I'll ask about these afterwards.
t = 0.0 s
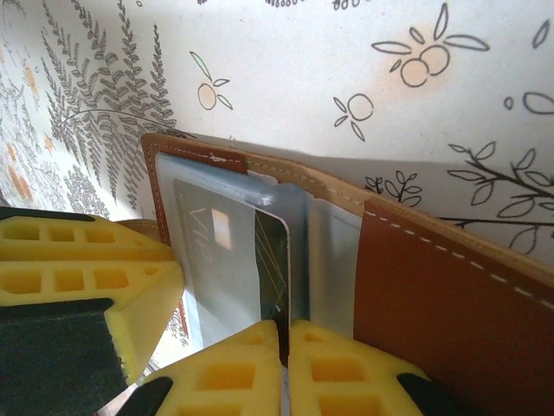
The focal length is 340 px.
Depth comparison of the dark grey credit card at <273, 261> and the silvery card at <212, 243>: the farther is the silvery card.
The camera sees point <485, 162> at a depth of 0.06m.
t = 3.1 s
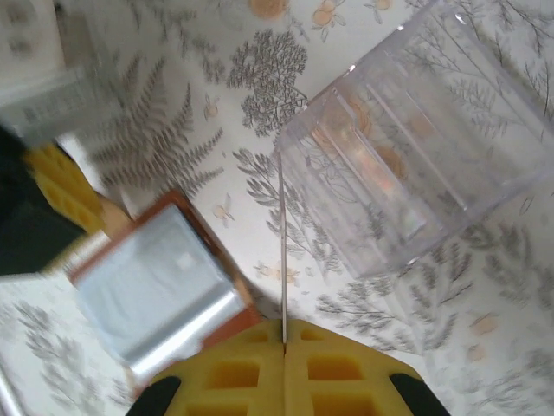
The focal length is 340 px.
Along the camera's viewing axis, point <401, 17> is 0.23m out.
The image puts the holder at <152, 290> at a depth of 0.23m.
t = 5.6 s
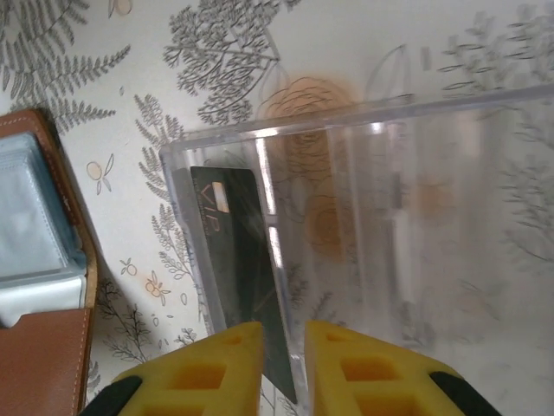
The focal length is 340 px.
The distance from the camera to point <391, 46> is 0.12m.
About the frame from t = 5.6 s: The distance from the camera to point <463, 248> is 0.14m.
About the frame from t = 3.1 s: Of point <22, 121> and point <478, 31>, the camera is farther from point <478, 31>.
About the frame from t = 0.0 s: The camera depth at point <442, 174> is 0.06m.
